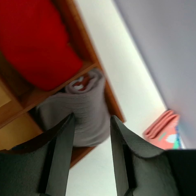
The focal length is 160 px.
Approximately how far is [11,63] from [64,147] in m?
0.090

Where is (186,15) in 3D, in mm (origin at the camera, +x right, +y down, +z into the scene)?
(93, -87, 166)

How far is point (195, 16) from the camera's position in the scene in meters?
0.160

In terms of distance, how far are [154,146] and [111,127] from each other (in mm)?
58

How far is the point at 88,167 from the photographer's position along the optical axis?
262 millimetres

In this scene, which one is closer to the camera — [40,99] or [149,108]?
[40,99]

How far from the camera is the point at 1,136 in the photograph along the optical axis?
0.574 ft

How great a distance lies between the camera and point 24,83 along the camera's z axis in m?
0.175

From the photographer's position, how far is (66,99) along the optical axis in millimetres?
152

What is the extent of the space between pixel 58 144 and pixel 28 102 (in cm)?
7.8

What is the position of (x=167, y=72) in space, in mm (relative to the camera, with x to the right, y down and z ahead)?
(112, -40, 255)

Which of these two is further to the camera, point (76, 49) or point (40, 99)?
point (76, 49)

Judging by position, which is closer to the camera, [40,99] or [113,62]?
[40,99]

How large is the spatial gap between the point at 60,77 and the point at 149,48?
15.5 centimetres

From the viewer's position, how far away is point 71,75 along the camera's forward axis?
0.521ft

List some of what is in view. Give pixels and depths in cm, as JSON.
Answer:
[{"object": "rolled grey sock", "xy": [87, 98], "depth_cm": 15.3}]

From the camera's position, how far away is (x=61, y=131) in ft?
0.327

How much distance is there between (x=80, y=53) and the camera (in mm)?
177
